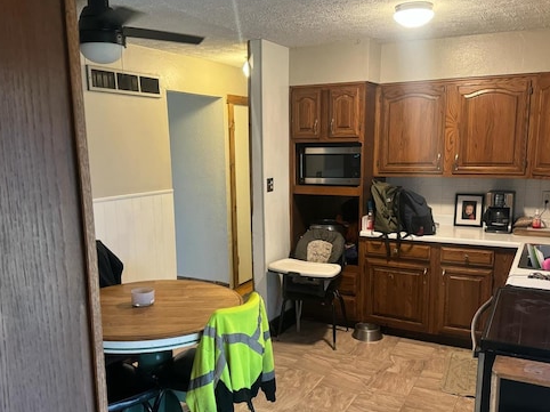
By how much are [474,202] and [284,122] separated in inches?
68.3

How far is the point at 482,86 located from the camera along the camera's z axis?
12.5ft

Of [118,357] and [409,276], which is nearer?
[118,357]

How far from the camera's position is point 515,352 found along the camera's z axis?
170 cm

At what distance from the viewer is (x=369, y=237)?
4.02 m

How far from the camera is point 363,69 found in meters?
4.02

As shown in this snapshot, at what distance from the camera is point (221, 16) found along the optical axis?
127 inches

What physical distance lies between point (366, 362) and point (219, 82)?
2994mm

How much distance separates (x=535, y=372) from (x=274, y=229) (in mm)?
2707

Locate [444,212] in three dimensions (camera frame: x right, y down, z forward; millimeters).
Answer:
(1482, 62, 4332)

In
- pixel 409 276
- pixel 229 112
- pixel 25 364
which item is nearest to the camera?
pixel 25 364

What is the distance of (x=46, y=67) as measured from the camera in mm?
855

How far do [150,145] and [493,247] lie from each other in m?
2.77

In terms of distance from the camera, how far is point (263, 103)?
156 inches

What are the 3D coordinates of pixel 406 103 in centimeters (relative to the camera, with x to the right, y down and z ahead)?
(108, -84, 411)

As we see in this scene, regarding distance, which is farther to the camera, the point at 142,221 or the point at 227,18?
the point at 142,221

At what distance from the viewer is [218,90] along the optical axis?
4.96 m

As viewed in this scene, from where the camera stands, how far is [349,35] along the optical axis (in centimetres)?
383

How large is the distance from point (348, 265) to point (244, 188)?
1686 millimetres

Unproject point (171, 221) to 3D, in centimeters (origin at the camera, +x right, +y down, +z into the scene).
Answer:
(-91, 14, 437)

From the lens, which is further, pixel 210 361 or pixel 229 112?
pixel 229 112

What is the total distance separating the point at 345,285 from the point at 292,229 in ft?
2.23

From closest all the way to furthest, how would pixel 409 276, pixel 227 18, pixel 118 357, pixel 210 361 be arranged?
pixel 210 361 < pixel 118 357 < pixel 227 18 < pixel 409 276
